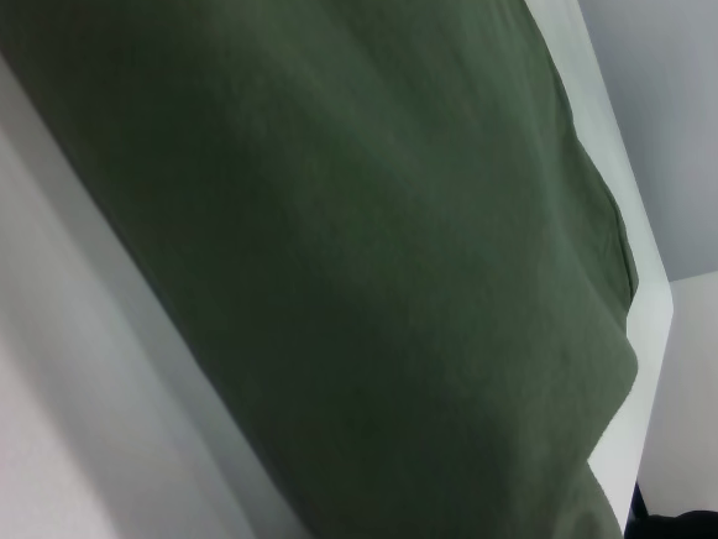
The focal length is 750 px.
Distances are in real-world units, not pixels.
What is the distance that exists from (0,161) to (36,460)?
0.052m

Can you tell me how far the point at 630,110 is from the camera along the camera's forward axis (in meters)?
0.723

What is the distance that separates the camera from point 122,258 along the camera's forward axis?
0.491 feet

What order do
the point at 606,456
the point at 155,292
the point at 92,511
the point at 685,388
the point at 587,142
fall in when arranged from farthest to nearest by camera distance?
1. the point at 685,388
2. the point at 587,142
3. the point at 606,456
4. the point at 155,292
5. the point at 92,511

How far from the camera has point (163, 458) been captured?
146 mm

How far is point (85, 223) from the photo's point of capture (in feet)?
0.472

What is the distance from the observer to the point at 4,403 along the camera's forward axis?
122mm

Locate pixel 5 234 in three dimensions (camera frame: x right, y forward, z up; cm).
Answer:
(-6.1, 12.9, 0.6)

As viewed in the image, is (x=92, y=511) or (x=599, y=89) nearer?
(x=92, y=511)

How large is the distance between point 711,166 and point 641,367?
277 millimetres

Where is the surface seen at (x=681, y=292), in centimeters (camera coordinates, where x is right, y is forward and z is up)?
(102.0, 243.6, -7.2)

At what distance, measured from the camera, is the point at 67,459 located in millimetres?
129

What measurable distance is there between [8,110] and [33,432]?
5.8 cm

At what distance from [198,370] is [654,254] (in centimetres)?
60.4

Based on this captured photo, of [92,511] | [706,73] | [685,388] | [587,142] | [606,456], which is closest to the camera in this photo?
[92,511]

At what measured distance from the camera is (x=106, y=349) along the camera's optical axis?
14.1cm

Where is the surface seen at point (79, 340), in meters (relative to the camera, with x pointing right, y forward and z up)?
(-0.051, 0.137, -0.013)

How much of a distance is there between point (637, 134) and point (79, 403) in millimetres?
685

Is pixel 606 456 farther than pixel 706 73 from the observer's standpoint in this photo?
No

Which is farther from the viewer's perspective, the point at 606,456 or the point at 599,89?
the point at 599,89

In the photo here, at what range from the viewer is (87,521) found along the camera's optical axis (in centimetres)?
12.9

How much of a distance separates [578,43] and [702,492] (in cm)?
238.8

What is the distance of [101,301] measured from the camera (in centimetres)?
14.3
